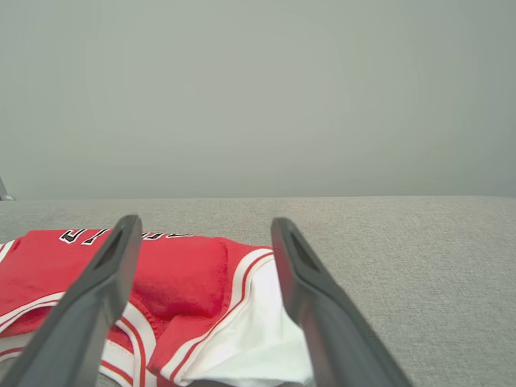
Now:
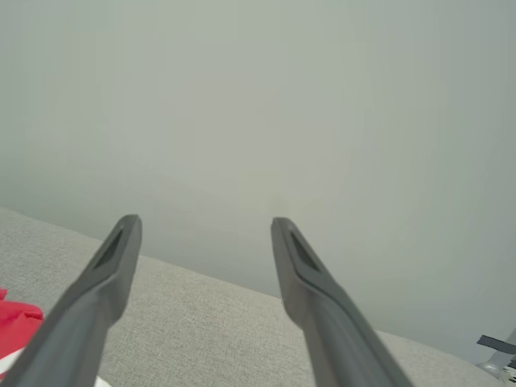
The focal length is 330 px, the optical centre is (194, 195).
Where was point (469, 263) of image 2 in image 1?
[490, 119]
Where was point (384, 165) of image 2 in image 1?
[387, 54]
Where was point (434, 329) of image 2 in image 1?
[477, 193]
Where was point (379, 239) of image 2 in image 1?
[403, 125]
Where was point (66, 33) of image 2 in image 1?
[70, 35]
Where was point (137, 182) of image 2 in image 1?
[170, 149]
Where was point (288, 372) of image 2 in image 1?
[359, 232]
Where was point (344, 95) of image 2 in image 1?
[333, 3]
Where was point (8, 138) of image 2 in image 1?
[44, 149]
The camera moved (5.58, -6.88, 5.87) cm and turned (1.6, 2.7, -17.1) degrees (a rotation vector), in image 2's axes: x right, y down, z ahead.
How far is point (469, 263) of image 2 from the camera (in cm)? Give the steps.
Match in image 1: (490, 119)
Lens distortion: too large to triangulate
Depth by eye ≈ 49.2 cm
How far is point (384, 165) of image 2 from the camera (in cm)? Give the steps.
Match in image 1: (387, 54)
Lens distortion: small
Corrected for the turn = (387, 54) rotated by (-1.6, -2.7, 17.1) degrees = (395, 127)
Disparity in y = 127 − 165 = -38 px
Pixels from centre = 127 − 195 = -68 px
Depth = (focal length × move down − pixels from centre × move ahead) / disparity = (330 × (-6.88) − (-68) × 5.87) / (-38) = (-2270.4 − (-399.16)) / (-38) = -1871.24 / (-38) = 49.2 cm
